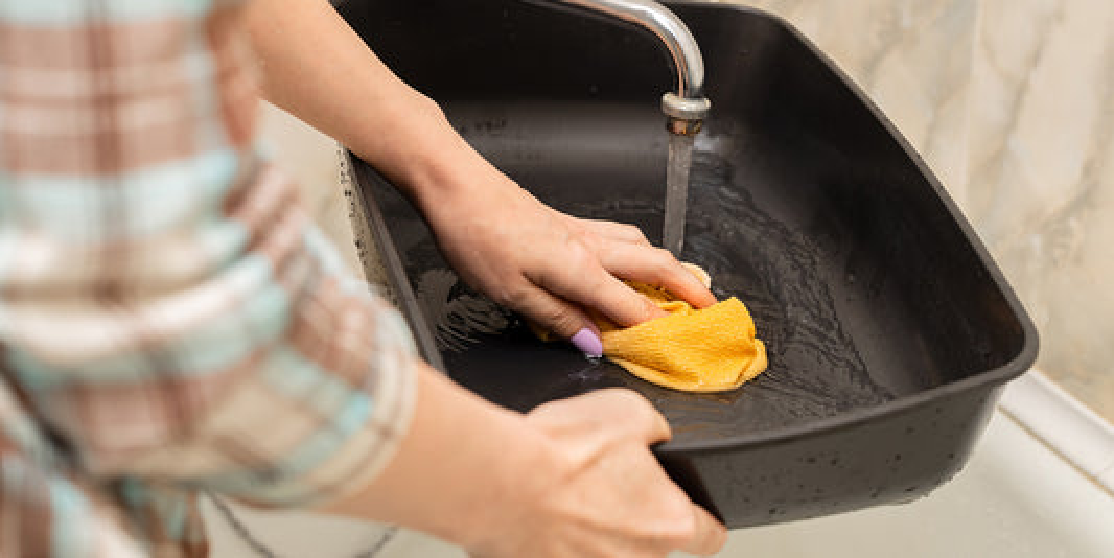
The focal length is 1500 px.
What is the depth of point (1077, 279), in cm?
109.5
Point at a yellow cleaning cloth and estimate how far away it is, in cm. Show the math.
Pixel: (688, 343)
Opposite edges: (602, 335), (763, 350)
Apparent span = √((763 − 602)² + (350 − 335)²) = 162 px
Actual span ≈ 9.5 cm
Distance = focal length × actual span / apparent span = 1500 × 9.5 / 162 = 88.0 cm
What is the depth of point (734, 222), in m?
1.023
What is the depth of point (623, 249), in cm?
91.4
